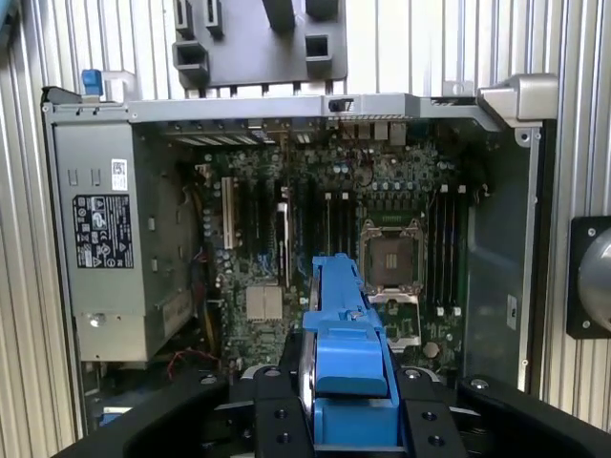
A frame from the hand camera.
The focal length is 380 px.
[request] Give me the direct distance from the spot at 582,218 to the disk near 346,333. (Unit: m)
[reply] 0.486 meters.
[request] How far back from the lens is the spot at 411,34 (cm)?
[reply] 44.6 centimeters.
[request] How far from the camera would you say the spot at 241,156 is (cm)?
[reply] 45.7 centimeters.
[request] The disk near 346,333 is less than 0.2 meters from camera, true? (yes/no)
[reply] Yes.
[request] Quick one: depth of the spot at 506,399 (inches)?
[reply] 4.1 inches.
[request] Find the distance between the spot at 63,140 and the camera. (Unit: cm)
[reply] 31.1 centimeters.
